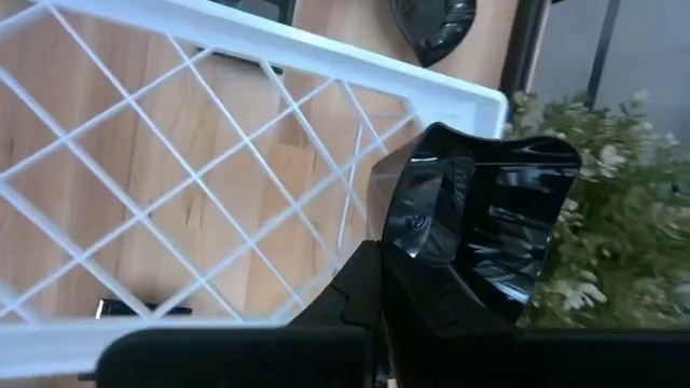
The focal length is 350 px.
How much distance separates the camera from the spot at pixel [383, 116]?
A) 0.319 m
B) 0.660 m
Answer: A
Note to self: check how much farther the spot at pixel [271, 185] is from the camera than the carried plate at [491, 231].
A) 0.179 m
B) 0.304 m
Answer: A
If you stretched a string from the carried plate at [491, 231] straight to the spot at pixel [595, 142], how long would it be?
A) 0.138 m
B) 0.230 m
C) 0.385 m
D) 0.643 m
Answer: A
